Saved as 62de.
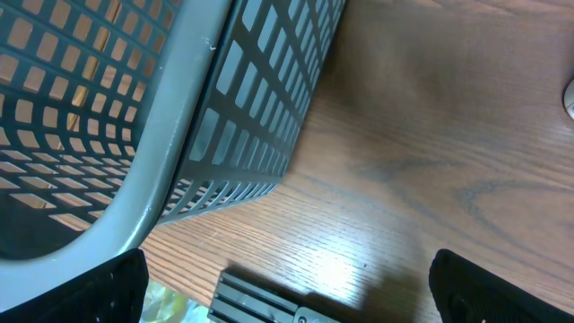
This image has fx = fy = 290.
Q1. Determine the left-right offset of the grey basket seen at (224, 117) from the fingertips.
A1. Left 3.3 cm.

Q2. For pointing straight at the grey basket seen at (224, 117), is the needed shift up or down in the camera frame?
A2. Up.

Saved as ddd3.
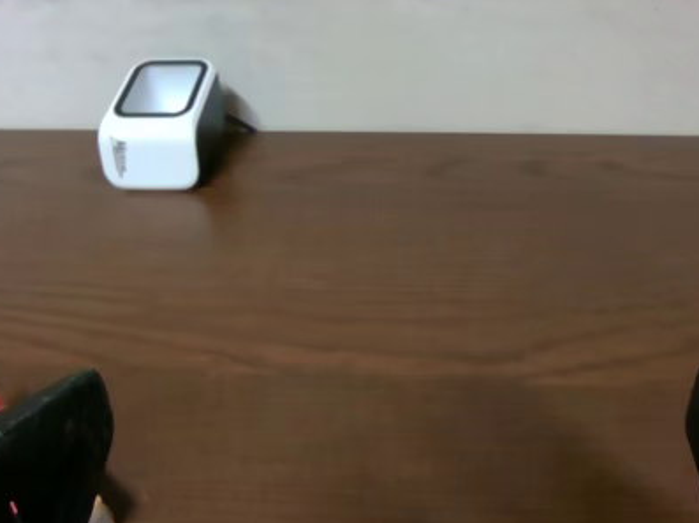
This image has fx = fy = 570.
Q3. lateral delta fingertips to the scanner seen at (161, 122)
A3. Left 19.5 cm.

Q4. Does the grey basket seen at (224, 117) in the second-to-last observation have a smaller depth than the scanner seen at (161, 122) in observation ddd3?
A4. Yes.

